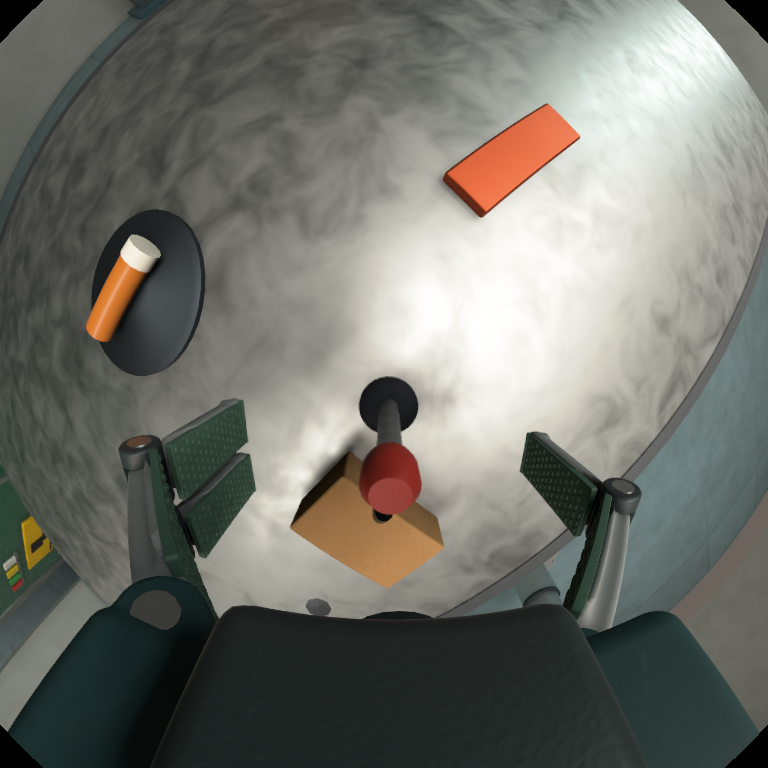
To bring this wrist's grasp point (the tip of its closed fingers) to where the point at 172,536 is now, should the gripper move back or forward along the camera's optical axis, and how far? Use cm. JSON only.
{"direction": "back", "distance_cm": 11.8}

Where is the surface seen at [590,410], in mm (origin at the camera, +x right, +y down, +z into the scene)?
(217, 28, 274)

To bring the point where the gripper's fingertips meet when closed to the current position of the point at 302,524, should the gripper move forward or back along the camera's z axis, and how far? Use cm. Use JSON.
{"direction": "forward", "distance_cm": 7.5}

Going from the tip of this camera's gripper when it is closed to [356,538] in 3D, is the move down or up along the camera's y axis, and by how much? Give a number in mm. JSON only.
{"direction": "down", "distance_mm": 96}

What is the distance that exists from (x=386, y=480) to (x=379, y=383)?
13.9 centimetres

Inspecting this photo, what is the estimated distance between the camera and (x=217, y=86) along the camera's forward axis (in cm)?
19.5

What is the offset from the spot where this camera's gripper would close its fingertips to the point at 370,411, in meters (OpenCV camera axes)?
(-0.013, -0.016, 0.094)

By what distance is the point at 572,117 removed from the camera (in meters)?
0.202

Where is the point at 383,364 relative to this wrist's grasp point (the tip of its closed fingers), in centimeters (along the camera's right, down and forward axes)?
(-0.2, -5.6, 9.4)

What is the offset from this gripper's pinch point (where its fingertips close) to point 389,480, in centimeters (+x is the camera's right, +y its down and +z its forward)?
(0.1, 0.2, -4.1)

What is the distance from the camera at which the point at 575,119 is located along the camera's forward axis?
0.203 meters

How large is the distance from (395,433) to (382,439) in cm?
1.2

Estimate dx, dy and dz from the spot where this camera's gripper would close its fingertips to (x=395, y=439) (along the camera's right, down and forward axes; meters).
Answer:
(0.005, -0.007, 0.008)

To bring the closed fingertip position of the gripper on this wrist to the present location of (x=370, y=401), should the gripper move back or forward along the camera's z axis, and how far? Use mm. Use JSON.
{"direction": "forward", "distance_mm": 92}

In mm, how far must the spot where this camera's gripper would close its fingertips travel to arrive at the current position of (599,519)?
116

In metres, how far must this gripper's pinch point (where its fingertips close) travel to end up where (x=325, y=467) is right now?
0.137

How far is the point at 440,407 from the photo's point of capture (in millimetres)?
274

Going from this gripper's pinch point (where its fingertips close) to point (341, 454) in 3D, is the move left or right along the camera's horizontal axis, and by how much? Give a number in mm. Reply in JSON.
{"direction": "left", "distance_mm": 42}

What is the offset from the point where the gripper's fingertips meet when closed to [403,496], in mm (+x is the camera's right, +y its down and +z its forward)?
(7, 11, -39)
